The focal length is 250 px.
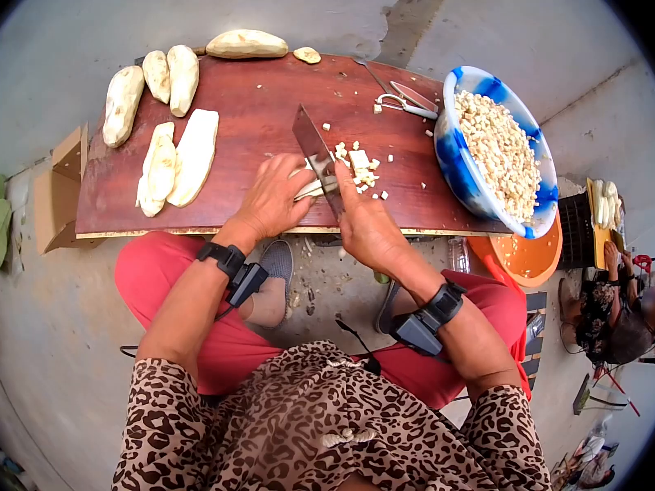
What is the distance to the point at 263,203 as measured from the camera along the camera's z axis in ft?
1.10

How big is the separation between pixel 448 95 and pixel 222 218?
0.43 m

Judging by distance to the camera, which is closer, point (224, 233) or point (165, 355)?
point (165, 355)

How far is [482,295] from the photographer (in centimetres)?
30.9

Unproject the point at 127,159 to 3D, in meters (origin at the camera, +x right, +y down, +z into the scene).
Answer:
(-0.373, -0.167, 0.342)

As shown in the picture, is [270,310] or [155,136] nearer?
[155,136]

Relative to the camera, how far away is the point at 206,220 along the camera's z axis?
370 mm

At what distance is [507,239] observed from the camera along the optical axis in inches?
33.50

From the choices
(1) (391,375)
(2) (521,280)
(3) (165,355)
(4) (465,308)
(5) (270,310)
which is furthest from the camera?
(2) (521,280)

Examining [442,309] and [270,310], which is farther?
[270,310]

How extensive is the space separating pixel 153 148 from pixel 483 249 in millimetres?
918

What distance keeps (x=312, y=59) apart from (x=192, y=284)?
48.4cm

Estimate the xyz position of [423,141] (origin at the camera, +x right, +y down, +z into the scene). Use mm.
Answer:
(202, -218, 468)

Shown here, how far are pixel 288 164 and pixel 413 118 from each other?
31.6cm

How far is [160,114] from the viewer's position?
0.36 m

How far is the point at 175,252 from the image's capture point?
0.29 meters

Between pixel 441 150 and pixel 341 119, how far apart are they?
0.664 ft

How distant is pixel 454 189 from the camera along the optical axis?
448mm

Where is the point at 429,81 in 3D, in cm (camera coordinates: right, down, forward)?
(26.1, -41.0, 49.4)

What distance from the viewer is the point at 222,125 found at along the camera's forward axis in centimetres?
38.5

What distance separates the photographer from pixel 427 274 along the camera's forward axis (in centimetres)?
27.3

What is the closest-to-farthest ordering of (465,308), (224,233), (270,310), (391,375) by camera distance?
(465,308) < (224,233) < (391,375) < (270,310)

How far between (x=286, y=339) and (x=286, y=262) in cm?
21.5
